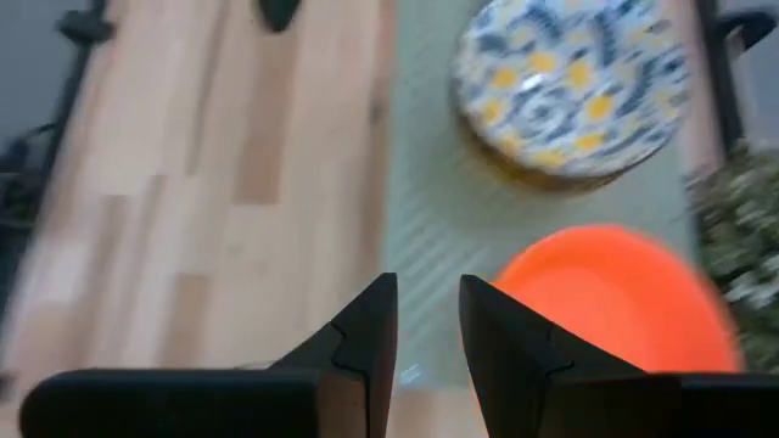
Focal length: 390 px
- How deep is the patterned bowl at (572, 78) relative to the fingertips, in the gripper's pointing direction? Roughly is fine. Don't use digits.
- one hundred seventy-two millimetres
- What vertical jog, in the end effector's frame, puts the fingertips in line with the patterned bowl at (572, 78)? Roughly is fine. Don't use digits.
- up: fifty-four millimetres
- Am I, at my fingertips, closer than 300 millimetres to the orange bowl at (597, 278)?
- yep
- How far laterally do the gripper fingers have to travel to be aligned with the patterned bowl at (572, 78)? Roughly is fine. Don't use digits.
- right: one hundred six millimetres
